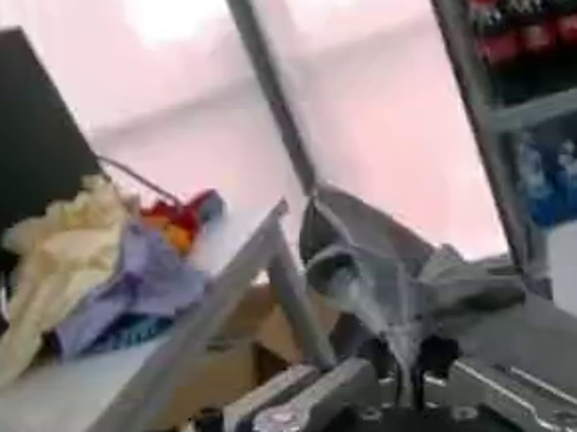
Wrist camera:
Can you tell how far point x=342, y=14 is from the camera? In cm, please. about 192.5 cm
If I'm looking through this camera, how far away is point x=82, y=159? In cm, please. about 113.7 cm
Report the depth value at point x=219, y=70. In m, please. about 2.130 m
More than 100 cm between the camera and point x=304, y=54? yep
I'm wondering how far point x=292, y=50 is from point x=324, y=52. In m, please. about 0.102 m
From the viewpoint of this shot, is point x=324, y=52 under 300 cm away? yep
